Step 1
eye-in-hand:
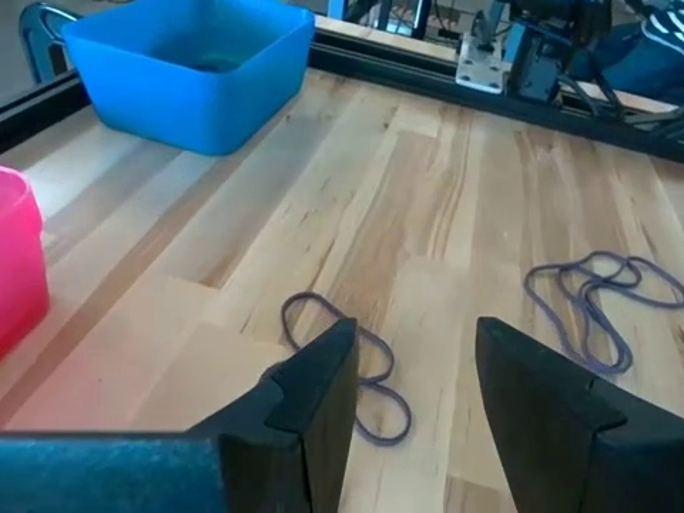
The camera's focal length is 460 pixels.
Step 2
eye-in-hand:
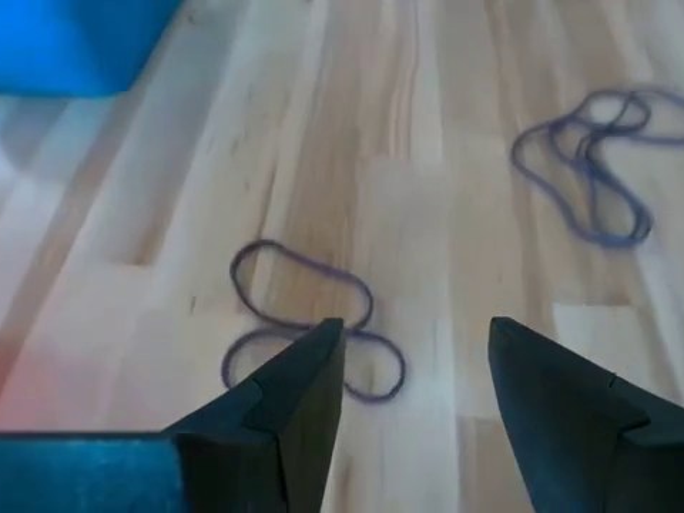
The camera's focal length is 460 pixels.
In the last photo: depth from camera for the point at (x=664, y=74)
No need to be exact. approximately 27 cm
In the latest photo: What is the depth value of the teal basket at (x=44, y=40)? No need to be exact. approximately 26 cm
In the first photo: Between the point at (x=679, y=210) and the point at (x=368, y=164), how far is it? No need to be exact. approximately 28 cm
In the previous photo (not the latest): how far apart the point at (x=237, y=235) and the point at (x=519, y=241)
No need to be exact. approximately 19 cm
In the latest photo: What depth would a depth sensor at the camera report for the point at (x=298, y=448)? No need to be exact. approximately 7 cm
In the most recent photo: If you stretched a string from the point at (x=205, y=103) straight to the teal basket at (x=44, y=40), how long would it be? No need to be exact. approximately 8 cm
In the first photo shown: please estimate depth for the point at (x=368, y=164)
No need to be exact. approximately 37 cm
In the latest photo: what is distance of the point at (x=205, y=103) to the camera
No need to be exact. approximately 28 cm
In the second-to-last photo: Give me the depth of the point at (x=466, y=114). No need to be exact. approximately 47 cm
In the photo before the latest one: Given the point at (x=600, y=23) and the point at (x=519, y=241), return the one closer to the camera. the point at (x=519, y=241)
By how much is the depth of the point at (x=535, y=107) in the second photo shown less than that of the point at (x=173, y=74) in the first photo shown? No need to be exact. 5 cm
